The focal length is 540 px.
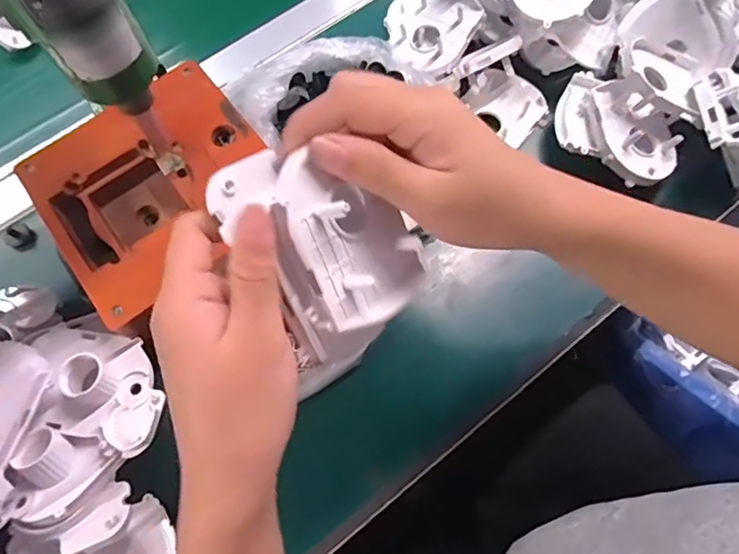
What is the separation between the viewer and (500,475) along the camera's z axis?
539 mm

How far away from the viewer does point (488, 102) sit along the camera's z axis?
17.78 inches

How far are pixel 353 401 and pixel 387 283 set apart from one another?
15.5 centimetres

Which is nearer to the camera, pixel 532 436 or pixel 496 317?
pixel 496 317

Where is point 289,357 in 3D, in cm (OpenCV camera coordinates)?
(-3.3, 3.2, 22.4)

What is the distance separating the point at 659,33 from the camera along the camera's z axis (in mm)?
429

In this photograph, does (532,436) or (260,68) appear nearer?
(260,68)

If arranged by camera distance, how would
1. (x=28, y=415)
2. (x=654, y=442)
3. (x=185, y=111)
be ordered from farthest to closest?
(x=654, y=442) → (x=185, y=111) → (x=28, y=415)

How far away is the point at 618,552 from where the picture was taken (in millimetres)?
299

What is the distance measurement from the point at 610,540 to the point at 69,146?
42.7 centimetres

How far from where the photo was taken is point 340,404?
38.1cm

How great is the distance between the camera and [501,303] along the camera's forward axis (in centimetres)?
40.5

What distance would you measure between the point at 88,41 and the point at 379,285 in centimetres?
17.1

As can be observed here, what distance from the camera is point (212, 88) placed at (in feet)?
1.278

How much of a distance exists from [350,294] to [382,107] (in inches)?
3.16

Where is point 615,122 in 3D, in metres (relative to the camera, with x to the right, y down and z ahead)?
(0.186, -0.118, 0.410)

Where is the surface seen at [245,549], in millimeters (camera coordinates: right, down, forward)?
(-49, 107, 221)

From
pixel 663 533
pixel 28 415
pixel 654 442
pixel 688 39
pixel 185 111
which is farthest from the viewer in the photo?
pixel 654 442

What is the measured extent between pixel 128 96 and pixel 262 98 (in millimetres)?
160

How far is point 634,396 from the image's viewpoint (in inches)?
22.20

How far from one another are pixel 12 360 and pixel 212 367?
0.672ft

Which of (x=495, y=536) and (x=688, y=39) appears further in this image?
(x=495, y=536)

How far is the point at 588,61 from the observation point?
0.430 metres
